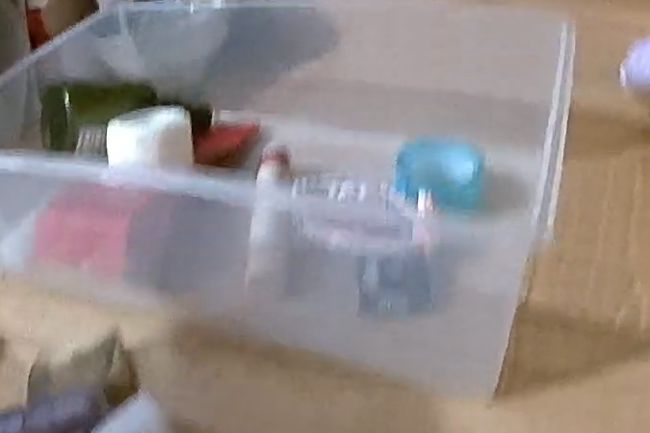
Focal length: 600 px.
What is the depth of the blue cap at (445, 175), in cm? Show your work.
True size ≈ 3.8 cm
Edges: (394, 170), (484, 179)
Apparent size = √((484 − 394)² + (179 − 170)²) = 90 px
Depth = focal length × true size ÷ apparent size = 600 × 3.8 ÷ 90 = 25.3 cm
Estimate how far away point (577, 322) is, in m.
0.211
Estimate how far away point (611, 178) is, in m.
0.275
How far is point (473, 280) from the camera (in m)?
0.152
